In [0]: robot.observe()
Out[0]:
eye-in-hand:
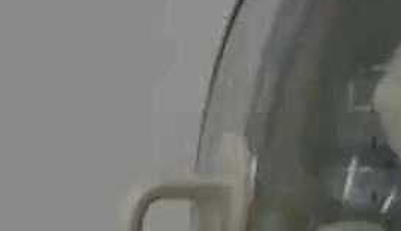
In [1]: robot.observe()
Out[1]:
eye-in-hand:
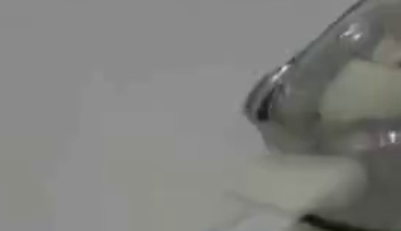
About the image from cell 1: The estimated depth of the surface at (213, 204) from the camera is 0.696 metres.
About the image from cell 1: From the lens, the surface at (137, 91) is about 0.640 metres away.
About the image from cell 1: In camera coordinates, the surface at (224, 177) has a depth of 0.693 metres.
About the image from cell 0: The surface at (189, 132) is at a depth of 0.518 metres.
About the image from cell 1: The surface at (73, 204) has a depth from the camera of 0.642 metres.
